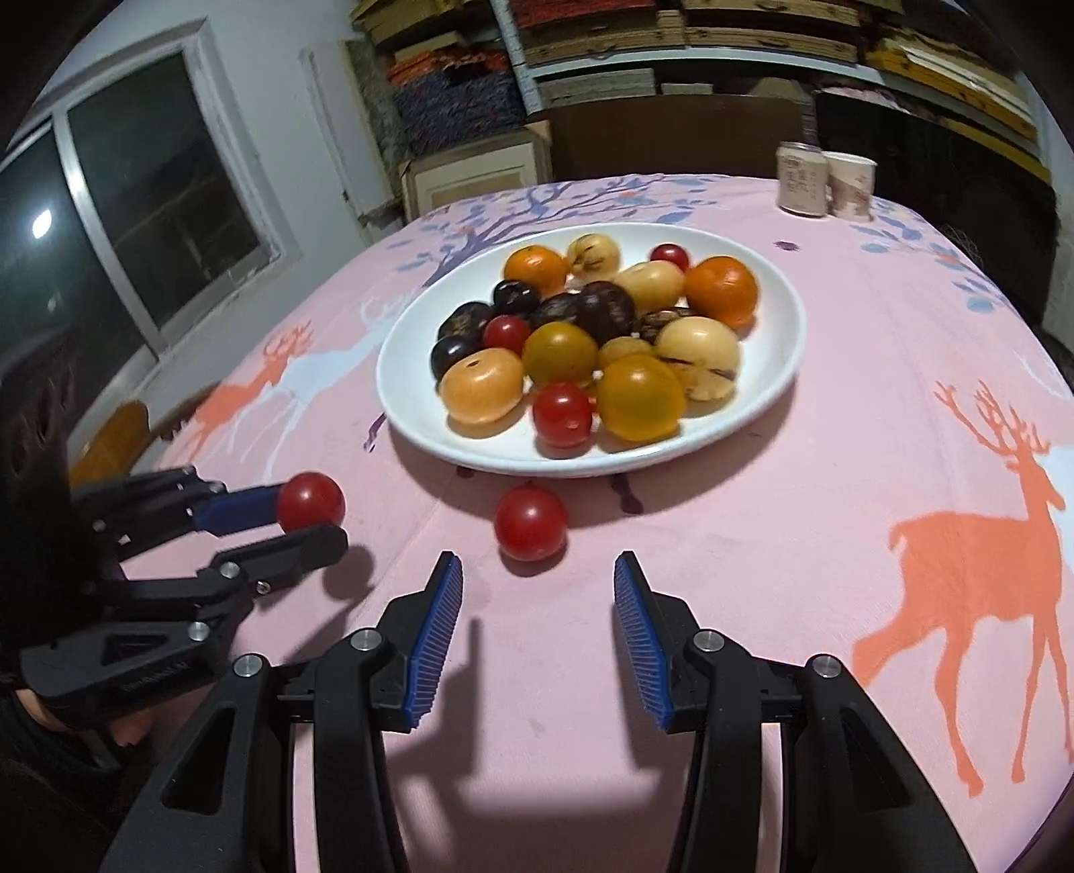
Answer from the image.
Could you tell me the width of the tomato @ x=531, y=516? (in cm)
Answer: About 2.7 cm
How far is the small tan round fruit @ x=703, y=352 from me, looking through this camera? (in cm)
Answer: About 16.4 cm
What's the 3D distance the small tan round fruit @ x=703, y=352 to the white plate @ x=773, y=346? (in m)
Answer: About 0.059 m
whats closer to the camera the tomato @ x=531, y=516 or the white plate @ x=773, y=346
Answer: The tomato
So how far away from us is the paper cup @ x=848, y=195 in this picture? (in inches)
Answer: About 12.3 in
